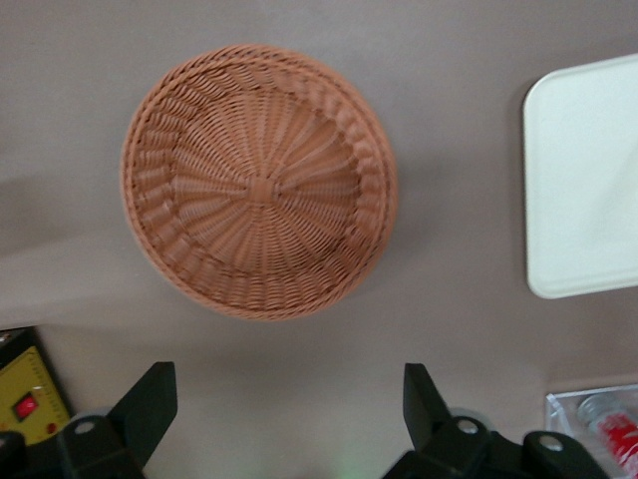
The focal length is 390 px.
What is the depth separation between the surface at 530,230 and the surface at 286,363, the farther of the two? ~82 millimetres
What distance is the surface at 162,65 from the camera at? ~417 millimetres
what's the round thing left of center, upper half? It's a round woven wicker basket.
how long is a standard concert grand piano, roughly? A concert grand is about 2.7 m long.
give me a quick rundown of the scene A round woven basket sits on a plain grey-beige surface, with a white rounded-corner tray cut off at the right edge. A yellow and black object with a red part is at the lower left, and a clear container holding something with a red label is at the lower right. Two black gripper fingers come in from the bottom.
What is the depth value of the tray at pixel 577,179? ~441 millimetres
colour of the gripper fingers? Black
